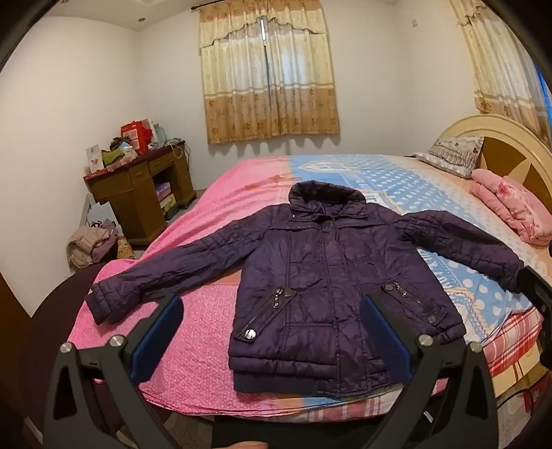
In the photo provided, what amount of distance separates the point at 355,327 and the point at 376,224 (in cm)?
32.9

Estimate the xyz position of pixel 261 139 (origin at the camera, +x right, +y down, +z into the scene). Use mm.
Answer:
(-87, -1085, 2194)

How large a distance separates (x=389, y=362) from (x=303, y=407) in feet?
0.799

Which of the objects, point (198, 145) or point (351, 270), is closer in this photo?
point (351, 270)

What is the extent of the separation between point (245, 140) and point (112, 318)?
2.209 meters

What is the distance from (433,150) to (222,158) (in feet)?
7.190

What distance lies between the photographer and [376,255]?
0.426m

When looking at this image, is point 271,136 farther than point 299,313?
Yes

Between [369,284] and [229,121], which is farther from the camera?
[229,121]

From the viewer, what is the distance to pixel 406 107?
70.06 inches

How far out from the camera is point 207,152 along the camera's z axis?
2285 mm

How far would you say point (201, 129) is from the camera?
7.024 feet

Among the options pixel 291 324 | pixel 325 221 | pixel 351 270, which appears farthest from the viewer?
pixel 325 221

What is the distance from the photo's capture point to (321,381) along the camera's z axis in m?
0.249

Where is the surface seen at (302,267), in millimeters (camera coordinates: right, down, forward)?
(66, 59, 424)

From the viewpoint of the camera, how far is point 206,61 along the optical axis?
5.496 feet

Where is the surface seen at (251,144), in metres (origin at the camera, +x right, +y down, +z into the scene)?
(-0.204, -1.043, 2.230)

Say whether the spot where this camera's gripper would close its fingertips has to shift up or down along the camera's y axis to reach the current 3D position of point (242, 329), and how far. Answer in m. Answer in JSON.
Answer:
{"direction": "down", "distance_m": 0.107}

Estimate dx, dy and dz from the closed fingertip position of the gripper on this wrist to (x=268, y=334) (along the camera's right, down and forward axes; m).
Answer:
(-0.001, 0.108, 0.168)

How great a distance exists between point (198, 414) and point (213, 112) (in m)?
2.459

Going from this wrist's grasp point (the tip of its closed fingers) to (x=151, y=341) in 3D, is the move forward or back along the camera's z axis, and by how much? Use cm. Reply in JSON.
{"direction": "back", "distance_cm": 5.4}

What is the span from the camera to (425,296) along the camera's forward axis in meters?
0.303

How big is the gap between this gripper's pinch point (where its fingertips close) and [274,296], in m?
0.247

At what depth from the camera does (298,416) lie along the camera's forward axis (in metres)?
0.231

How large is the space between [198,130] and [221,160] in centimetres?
46.9

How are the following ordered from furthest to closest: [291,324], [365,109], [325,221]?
1. [365,109]
2. [325,221]
3. [291,324]

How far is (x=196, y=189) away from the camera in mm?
2530
